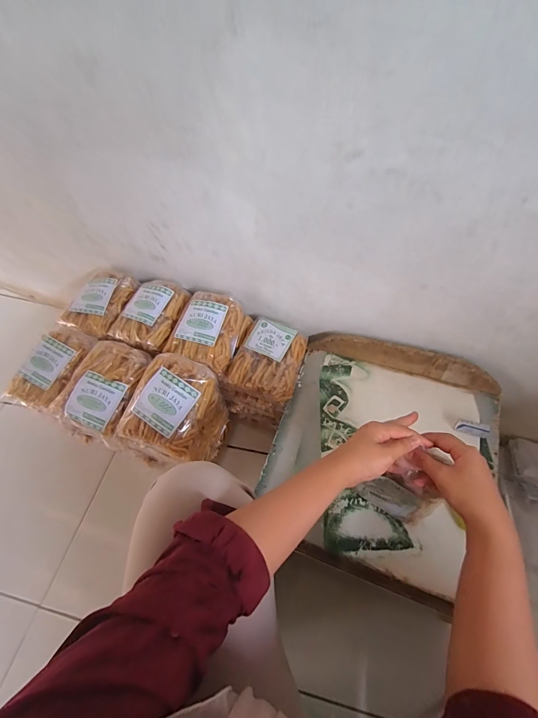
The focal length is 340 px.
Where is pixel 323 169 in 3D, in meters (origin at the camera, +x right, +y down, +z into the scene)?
(0.078, -0.269, 0.479)

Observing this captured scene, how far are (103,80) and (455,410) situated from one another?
2.619 ft

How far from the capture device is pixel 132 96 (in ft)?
1.594

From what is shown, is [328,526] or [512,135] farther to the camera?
[328,526]

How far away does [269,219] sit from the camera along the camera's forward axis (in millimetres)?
577

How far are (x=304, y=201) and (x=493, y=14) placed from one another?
10.78 inches

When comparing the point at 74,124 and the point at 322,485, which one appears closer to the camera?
the point at 322,485

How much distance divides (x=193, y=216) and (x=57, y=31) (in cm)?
28.9

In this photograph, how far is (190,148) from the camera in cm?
52.0

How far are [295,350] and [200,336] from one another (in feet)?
0.674

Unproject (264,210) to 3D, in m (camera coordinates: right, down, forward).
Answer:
(-0.007, -0.249, 0.567)

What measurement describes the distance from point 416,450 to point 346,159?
397 mm

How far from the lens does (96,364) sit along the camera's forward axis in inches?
26.81

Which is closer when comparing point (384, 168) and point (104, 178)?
point (384, 168)

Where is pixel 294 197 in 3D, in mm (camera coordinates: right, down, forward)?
(40, -253, 529)

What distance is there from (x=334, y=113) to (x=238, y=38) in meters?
0.138

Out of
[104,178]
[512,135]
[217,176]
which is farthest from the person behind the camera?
[104,178]

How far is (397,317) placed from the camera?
25.69 inches

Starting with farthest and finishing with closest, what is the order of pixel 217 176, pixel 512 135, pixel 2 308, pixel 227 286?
pixel 2 308
pixel 227 286
pixel 217 176
pixel 512 135

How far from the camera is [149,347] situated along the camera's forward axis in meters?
0.723

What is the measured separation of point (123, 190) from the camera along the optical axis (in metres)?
0.640

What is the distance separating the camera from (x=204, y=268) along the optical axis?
29.51 inches

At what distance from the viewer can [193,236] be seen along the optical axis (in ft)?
2.222
